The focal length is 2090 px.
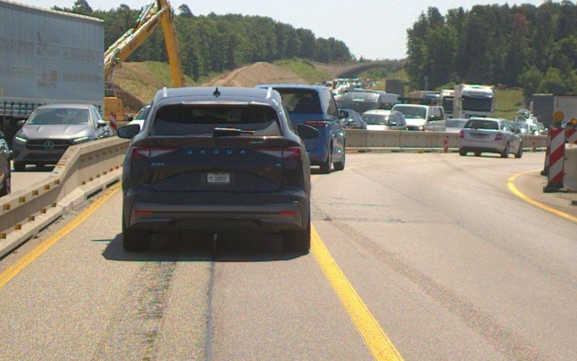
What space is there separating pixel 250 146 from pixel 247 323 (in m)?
4.83

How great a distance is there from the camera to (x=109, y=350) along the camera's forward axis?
40.8 ft

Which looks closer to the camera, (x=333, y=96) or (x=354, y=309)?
(x=354, y=309)

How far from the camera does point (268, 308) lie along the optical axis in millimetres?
14940

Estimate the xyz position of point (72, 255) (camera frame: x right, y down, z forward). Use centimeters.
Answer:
(-204, 70, 1971)

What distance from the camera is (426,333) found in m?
13.5

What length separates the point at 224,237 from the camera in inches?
748

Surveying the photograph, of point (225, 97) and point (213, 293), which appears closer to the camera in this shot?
point (213, 293)

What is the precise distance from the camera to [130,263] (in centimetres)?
1890

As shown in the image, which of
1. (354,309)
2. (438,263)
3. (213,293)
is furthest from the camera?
(438,263)

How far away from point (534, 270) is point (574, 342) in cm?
579

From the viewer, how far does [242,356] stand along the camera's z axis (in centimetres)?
1220

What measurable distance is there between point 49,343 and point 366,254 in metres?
7.67

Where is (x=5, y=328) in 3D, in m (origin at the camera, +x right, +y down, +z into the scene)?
(-1.84, 0.96, 13.56)

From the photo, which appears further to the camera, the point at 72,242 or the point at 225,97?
the point at 72,242

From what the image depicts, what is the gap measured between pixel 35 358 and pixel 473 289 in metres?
5.58

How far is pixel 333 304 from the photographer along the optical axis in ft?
50.4

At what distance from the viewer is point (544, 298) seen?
16.2m

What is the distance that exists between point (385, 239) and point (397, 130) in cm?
5285

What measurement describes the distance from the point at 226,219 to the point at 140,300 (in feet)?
11.0

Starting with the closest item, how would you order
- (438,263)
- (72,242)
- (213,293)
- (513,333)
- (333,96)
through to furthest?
(513,333)
(213,293)
(438,263)
(72,242)
(333,96)

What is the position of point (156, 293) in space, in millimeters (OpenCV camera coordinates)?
(-1012, 856, 16017)

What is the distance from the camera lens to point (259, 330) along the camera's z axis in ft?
44.5
